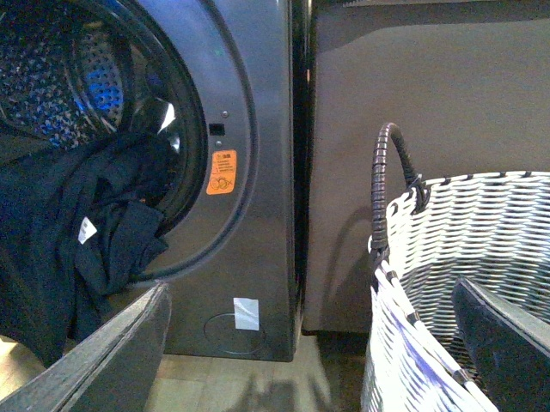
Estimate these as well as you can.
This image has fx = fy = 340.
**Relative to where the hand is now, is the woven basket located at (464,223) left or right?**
Right

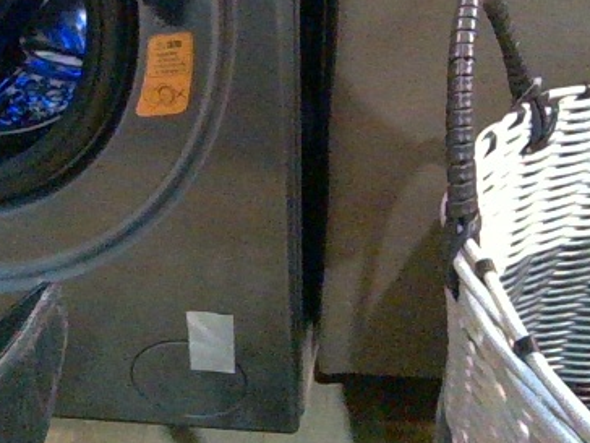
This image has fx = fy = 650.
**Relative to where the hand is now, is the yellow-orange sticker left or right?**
Left

